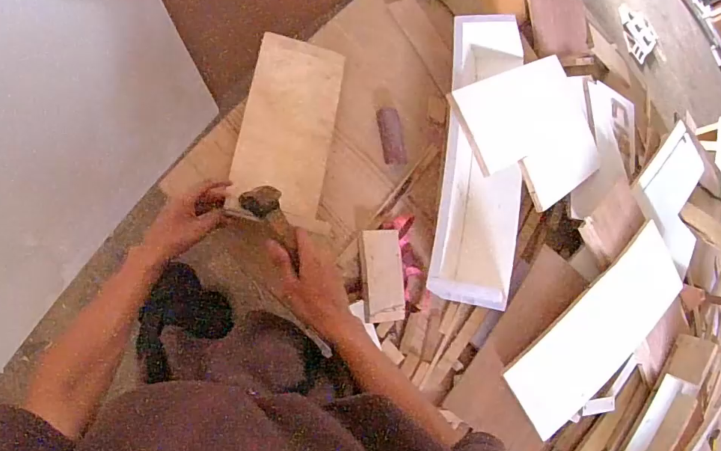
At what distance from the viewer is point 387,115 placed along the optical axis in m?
0.823

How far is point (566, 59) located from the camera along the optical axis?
1026mm

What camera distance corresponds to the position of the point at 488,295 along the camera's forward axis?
0.672 meters

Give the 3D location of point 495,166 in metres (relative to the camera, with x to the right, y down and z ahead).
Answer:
(0.233, -0.100, 0.756)

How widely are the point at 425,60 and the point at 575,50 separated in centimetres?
50.2

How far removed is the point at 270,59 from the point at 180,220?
0.338 m

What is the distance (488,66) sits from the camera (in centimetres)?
86.6

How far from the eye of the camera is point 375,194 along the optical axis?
79.7 cm

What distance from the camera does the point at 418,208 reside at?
82.8 cm

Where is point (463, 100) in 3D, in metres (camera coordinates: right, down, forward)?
(0.182, -0.207, 0.743)

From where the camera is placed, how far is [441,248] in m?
0.708

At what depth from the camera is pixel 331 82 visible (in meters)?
0.772

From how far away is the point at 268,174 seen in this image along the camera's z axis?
711mm

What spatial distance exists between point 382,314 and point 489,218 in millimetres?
242

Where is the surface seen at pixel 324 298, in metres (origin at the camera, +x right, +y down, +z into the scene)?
(-0.042, 0.088, 0.552)
